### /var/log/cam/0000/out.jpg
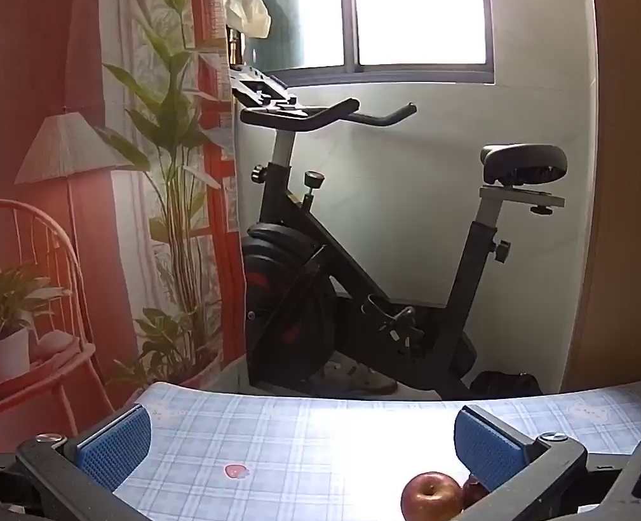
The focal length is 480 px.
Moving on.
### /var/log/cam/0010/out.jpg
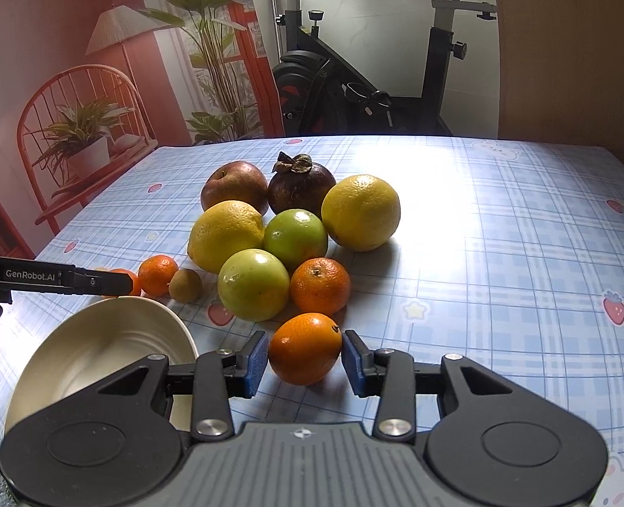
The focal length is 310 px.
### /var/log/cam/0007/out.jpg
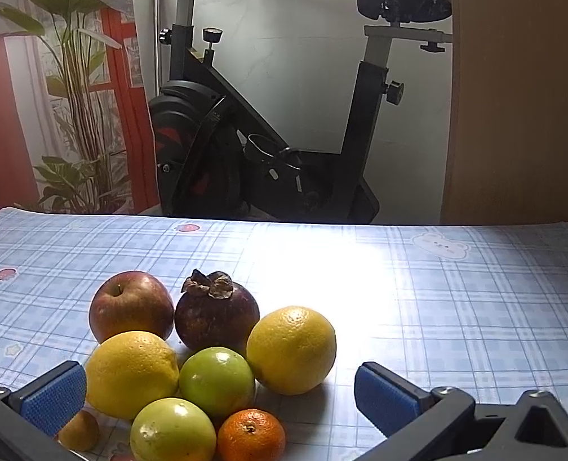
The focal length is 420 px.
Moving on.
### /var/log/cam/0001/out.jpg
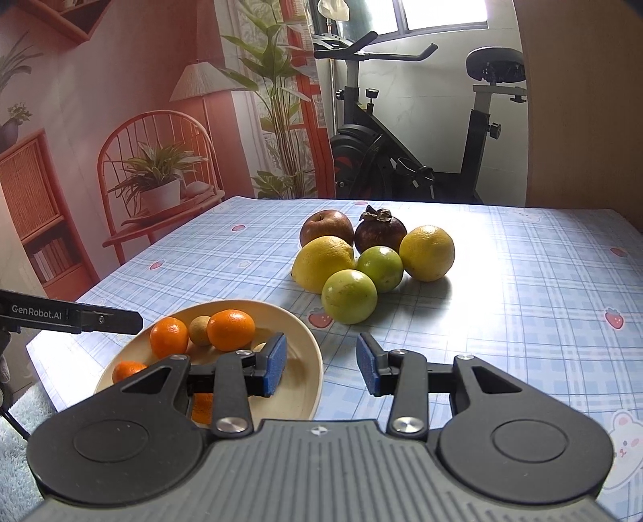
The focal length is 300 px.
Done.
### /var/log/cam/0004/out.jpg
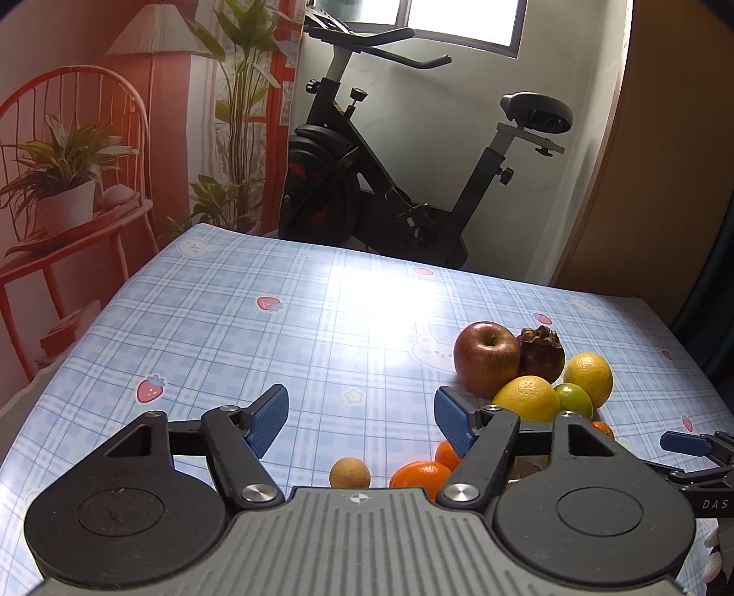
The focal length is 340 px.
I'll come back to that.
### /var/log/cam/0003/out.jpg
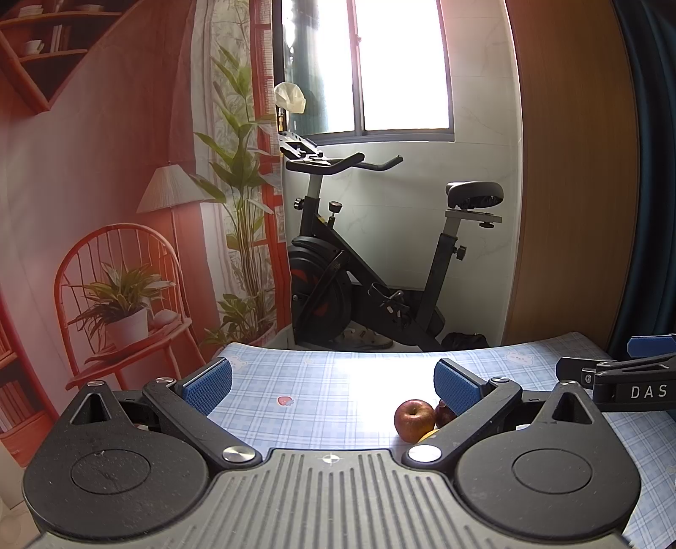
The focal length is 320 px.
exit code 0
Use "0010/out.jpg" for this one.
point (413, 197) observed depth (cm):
28.3
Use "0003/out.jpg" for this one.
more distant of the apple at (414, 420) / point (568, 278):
point (568, 278)
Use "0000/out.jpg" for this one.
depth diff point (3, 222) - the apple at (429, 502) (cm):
31.1
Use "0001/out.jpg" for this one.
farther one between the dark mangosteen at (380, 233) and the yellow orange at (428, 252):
dark mangosteen
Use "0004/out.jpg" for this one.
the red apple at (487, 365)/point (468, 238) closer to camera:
red apple at (487, 365)
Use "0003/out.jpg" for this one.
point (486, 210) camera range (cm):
105.8
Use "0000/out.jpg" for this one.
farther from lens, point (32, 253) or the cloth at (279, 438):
point (32, 253)
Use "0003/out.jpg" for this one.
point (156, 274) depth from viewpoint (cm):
80.2
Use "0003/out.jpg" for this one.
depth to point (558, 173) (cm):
54.5
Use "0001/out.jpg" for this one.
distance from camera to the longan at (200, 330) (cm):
24.7
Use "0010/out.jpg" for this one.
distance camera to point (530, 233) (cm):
21.5
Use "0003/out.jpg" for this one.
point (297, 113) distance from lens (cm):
155.1
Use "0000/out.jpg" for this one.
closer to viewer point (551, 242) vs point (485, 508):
point (485, 508)
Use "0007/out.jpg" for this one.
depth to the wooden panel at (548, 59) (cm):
42.3
